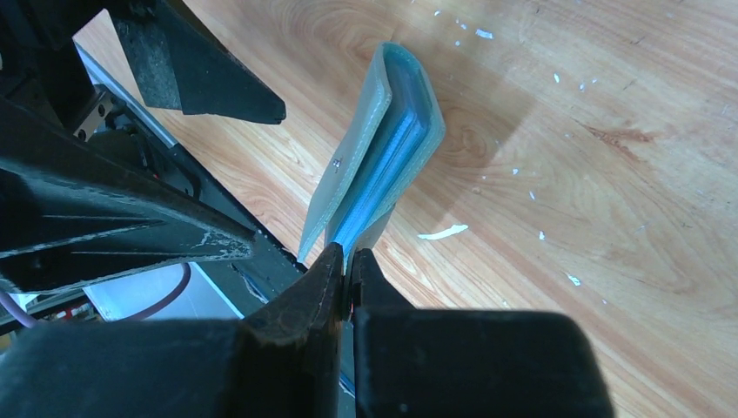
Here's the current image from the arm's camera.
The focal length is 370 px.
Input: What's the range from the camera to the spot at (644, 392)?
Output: 7.1in
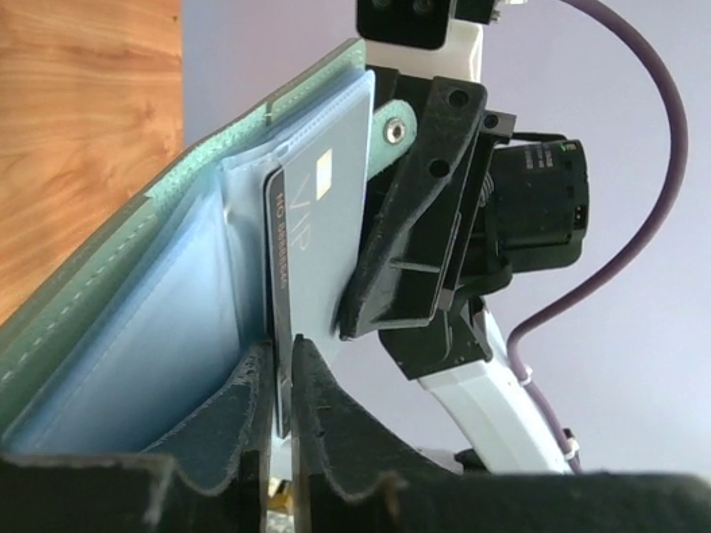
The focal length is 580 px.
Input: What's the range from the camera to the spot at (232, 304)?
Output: 5.2in
